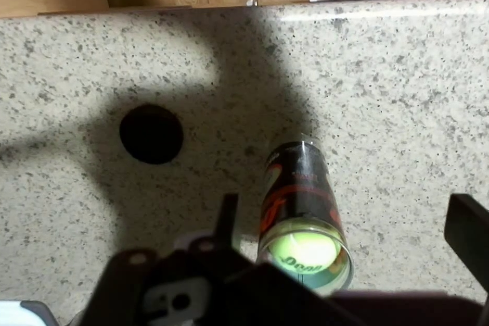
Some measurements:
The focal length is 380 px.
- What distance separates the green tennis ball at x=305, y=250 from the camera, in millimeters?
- Along the camera's viewing axis, the green tennis ball at x=305, y=250 is 306 mm out.
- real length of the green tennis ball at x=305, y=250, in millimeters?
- The physical length of the green tennis ball at x=305, y=250 comes to roughly 55 mm.
